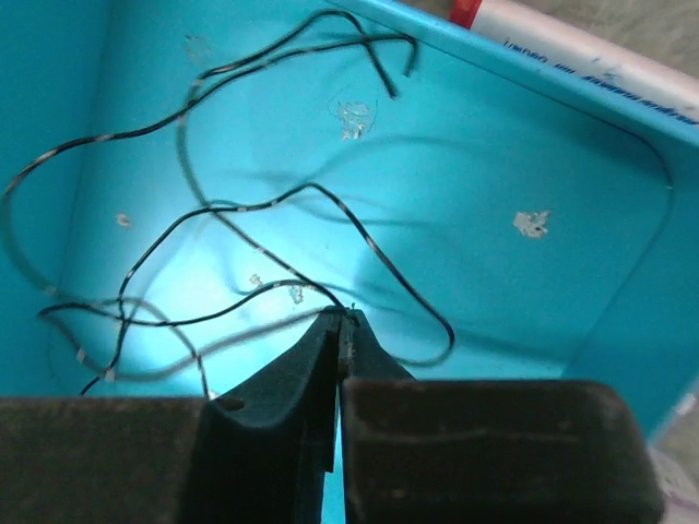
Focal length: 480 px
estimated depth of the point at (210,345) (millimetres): 185
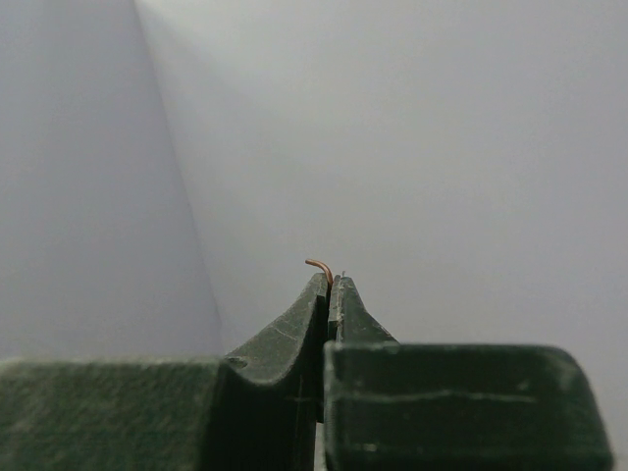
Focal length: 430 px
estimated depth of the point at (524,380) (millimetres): 31
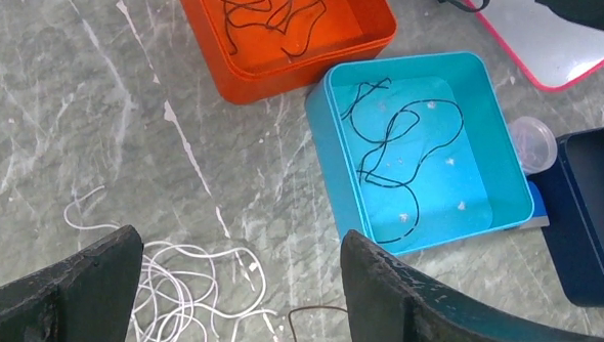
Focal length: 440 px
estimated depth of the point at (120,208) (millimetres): 374
